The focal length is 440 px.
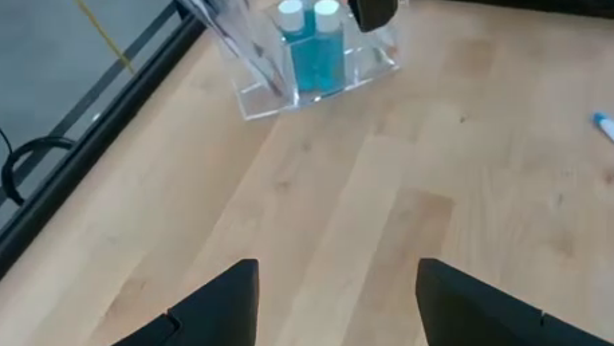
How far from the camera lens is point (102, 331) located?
33.4cm

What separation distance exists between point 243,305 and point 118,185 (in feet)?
1.247

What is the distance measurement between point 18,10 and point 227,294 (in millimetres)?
2977

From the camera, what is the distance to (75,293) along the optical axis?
0.357 meters

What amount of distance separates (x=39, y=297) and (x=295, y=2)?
1.129ft

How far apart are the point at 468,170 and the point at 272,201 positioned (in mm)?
176

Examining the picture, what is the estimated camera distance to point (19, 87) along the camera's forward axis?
6.477ft

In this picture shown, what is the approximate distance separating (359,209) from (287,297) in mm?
98

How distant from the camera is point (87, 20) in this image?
2.265m

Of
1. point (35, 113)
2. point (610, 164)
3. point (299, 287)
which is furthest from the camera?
point (35, 113)

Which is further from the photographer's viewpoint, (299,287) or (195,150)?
(195,150)

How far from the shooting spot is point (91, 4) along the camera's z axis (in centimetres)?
235.5

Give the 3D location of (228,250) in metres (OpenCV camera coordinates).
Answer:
(-0.067, 0.066, 0.367)

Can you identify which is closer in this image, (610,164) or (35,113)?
(610,164)

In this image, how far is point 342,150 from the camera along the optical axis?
16.48 inches

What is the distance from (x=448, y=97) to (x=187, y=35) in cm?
32.1

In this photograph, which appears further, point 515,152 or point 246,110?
point 246,110

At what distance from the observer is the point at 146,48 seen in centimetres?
204.6

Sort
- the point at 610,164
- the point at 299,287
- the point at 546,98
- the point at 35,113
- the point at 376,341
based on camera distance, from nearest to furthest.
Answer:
the point at 376,341 → the point at 299,287 → the point at 610,164 → the point at 546,98 → the point at 35,113

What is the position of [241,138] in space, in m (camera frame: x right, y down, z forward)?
(-0.066, -0.034, 0.443)

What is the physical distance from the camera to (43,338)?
1.100 feet

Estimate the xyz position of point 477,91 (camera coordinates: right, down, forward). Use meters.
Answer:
(0.171, -0.081, 0.445)

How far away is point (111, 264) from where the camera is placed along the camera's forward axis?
0.370 metres
